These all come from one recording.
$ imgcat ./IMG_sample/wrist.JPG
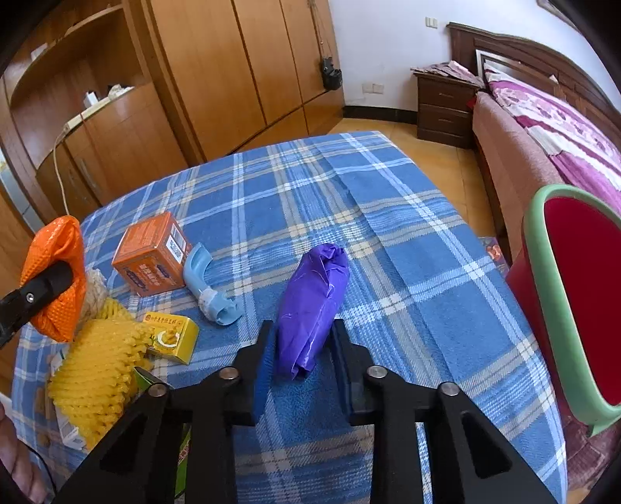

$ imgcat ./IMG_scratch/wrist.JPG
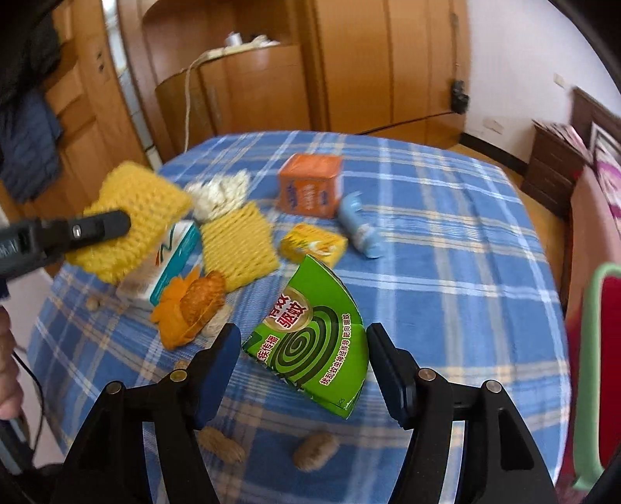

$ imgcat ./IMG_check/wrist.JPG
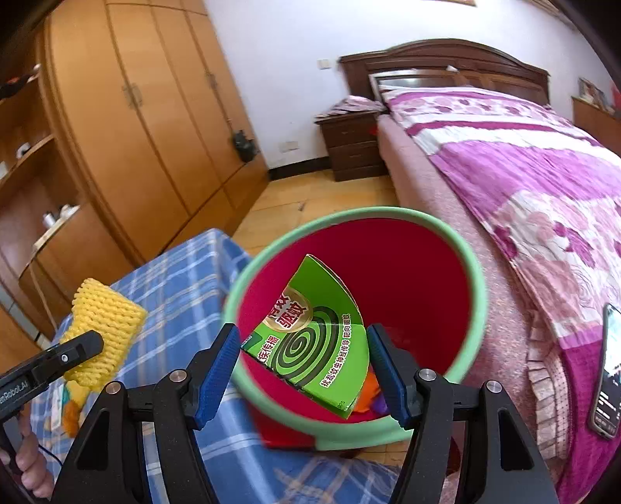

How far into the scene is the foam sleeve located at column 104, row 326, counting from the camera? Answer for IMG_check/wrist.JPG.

Roughly 12.3 cm.

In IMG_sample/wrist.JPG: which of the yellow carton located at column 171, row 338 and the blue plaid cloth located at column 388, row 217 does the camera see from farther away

the blue plaid cloth

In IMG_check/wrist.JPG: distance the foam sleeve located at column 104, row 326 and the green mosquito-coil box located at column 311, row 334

Roughly 15.4 cm.

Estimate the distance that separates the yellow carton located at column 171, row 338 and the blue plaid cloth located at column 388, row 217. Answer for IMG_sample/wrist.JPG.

Estimated: 17.4 cm.

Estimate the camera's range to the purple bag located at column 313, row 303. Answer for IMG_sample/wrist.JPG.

11.4 cm.

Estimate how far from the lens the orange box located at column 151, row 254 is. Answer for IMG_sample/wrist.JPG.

Its depth is about 13.7 cm.

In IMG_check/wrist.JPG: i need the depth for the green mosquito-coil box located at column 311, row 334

The camera is 11.2 cm from the green mosquito-coil box located at column 311, row 334.

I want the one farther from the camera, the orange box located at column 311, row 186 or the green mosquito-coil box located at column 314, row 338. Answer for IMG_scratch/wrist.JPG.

The orange box is further.

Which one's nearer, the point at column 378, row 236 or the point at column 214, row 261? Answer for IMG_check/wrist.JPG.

The point at column 378, row 236.

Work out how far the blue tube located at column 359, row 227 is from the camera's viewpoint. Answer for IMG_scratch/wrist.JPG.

The depth is 17.6 cm.

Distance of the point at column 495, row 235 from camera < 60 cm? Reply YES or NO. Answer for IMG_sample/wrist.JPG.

NO

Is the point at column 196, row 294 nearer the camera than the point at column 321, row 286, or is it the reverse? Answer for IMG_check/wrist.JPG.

The point at column 321, row 286 is nearer the lens.

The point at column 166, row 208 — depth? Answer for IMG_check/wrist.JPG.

Approximately 101.6 cm.

